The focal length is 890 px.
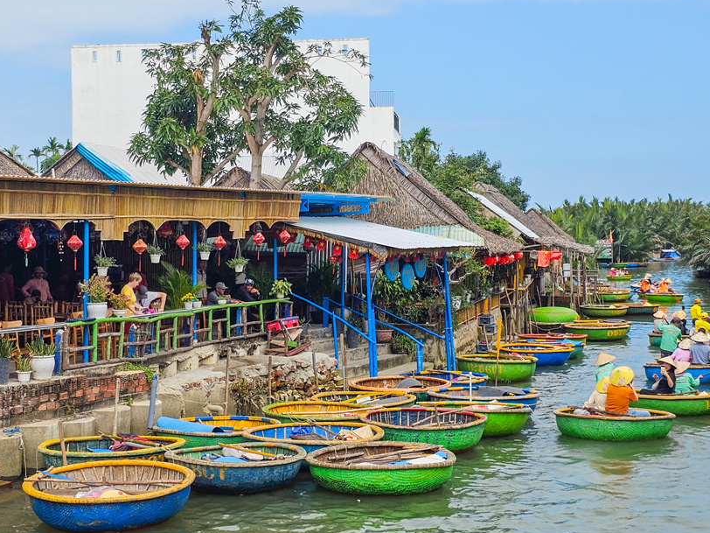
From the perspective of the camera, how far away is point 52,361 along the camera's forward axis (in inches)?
503

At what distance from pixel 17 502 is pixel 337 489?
4060 millimetres

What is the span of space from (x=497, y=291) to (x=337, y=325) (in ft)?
36.5

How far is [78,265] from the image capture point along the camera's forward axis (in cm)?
1891

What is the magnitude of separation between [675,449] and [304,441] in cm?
659

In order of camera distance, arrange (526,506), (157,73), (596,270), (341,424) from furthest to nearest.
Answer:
1. (596,270)
2. (157,73)
3. (341,424)
4. (526,506)

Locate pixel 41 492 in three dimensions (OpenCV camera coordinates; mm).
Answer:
(-3556, 2559, 10125)

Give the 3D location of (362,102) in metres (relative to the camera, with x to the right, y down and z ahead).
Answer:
(0.32, -7.16, 39.06)

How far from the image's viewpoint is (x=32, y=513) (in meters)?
10.9

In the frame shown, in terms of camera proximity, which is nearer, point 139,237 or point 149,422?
point 149,422

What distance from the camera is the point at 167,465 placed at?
36.4ft

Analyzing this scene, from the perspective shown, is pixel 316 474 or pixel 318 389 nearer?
pixel 316 474

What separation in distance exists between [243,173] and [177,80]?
3.97m

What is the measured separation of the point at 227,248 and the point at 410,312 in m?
4.84

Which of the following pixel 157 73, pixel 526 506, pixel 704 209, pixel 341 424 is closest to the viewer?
pixel 526 506

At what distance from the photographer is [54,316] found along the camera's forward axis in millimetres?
15257

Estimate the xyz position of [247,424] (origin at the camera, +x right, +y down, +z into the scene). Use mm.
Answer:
(-1704, 2495, 14096)

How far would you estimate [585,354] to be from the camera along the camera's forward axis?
28.3 meters

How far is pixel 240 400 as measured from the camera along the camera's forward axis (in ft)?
52.3

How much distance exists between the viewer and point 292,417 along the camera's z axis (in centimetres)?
1442

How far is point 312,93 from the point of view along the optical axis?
26.5 m

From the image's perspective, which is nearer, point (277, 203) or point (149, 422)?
point (149, 422)

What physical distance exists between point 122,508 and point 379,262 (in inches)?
408
